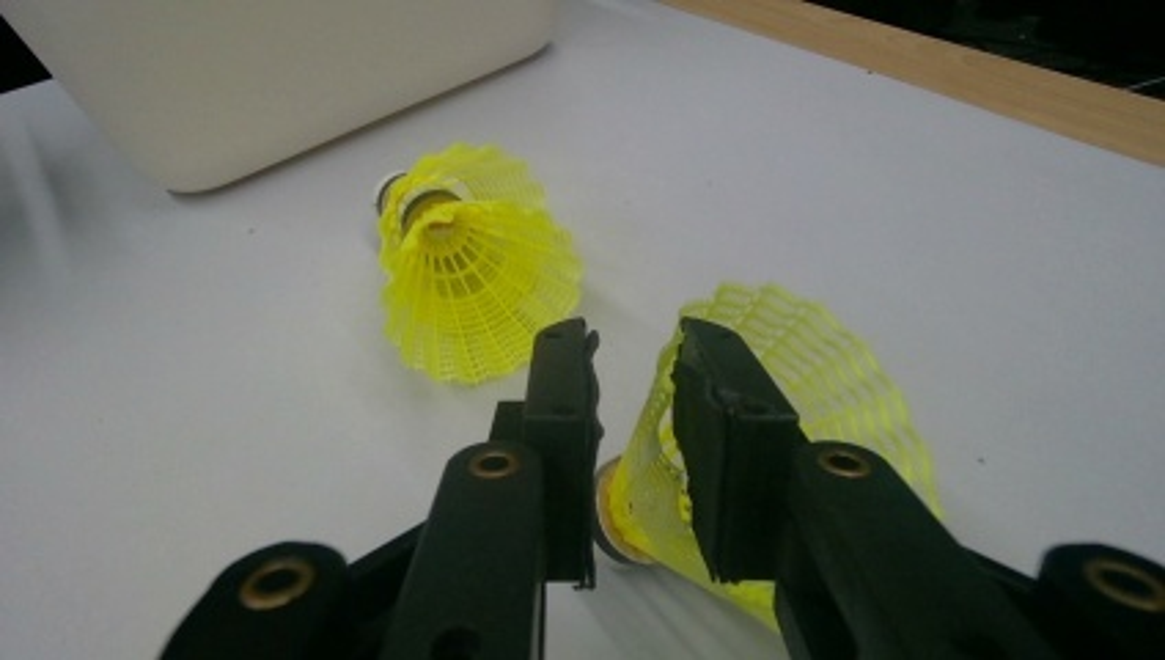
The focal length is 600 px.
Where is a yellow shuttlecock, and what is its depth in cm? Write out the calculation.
Position in the image: (479, 259)
Opposite edges: (411, 171), (523, 361)
Apparent span = sqrt((523 - 411)**2 + (361 - 171)**2) = 221 px
Physical span ~ 8.1 cm
Distance = focal length * physical span / apparent span = 600 * 8.1 / 221 = 22.0 cm
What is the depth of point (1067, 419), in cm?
17.3
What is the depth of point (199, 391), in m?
0.213
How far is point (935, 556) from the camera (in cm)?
5.6
